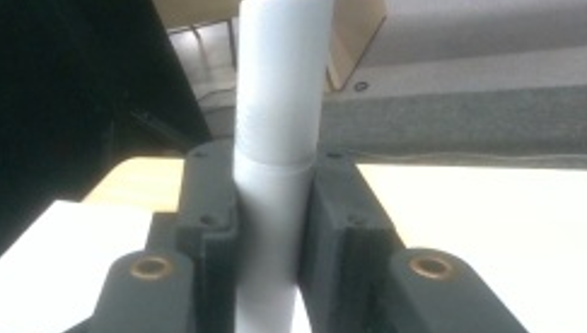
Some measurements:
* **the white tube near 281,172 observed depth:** 9 cm
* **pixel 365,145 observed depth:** 160 cm
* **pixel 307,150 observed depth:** 9 cm
